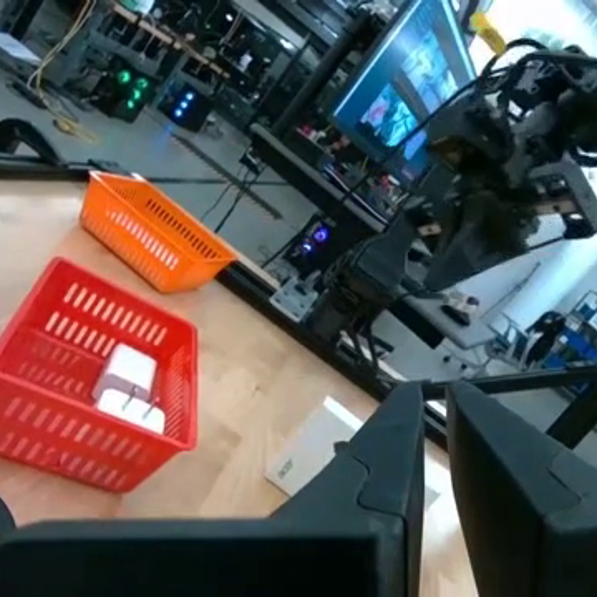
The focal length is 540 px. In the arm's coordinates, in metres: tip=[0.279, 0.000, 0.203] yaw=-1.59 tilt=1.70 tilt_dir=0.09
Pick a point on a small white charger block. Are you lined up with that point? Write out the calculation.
Small white charger block: at (128, 375)
Where the gripper would land if it went straight down: below the picture
Gap right in the picture ≈ -0.096 m
Gap up in the picture ≈ 0.237 m
Picture right, in the arm's axes = (cos(yaw), sin(yaw)) = (cos(-1.59), sin(-1.59)) = (-0.019, -1.000)
Picture up, in the arm's axes = (-sin(yaw), cos(yaw)) = (1.000, -0.019)
Move = gap right × picture right + gap up × picture up = -0.096 × (-0.019, -1.000) + 0.237 × (1.000, -0.019) = (0.239, 0.091) m
Goal = tip + move = (0.279, 0.000) + (0.239, 0.091) = (0.518, 0.091) m
Distance to move = √(0.239² + 0.091²) = 0.256 m
Lined up (within 0.02 m)? 0.256 ≥ 0.02, so no
